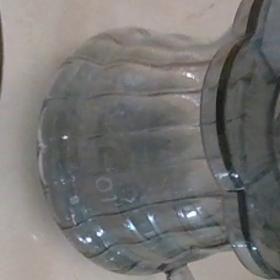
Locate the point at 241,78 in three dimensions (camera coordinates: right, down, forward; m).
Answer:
(0.028, -0.017, 0.138)

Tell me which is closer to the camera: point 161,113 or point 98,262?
point 161,113

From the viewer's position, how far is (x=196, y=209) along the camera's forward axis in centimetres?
15.1

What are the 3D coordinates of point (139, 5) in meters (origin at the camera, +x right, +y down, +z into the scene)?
(-0.001, -0.067, 0.253)

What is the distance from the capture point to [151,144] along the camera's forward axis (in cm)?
15.7

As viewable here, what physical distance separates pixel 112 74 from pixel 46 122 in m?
0.032

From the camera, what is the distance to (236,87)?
0.450 ft

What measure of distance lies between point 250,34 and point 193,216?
0.057 meters

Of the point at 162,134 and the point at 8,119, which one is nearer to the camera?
the point at 162,134

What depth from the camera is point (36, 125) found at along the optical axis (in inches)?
8.07

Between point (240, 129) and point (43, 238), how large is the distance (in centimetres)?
10.5

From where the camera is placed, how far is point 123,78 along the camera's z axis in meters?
0.180

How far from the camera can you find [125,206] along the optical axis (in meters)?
0.169

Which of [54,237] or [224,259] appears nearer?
[54,237]

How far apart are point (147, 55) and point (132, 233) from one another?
6.6 centimetres

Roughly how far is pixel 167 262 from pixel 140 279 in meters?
0.052

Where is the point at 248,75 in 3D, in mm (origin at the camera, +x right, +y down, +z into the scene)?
(30, -18, 140)

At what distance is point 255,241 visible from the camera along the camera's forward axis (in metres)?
0.135

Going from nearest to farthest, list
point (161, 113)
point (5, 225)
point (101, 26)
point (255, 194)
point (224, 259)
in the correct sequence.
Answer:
point (255, 194) → point (161, 113) → point (5, 225) → point (101, 26) → point (224, 259)

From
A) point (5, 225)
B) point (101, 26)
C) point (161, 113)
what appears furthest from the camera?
point (101, 26)

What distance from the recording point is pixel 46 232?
20.3cm

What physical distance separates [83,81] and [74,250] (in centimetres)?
7.5

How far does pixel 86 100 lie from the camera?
18.4 cm
